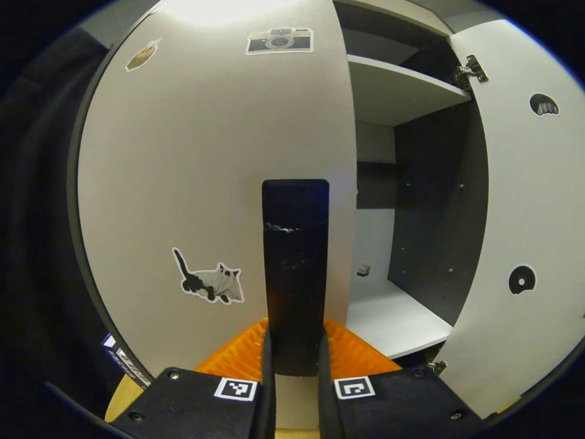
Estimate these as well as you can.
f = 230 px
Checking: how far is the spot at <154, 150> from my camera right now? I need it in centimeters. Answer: roughly 14.1 cm
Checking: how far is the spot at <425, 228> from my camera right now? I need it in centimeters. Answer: roughly 36.5 cm
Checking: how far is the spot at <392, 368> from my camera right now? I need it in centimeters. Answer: roughly 7.0 cm
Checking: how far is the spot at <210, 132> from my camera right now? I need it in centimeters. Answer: roughly 14.4 cm
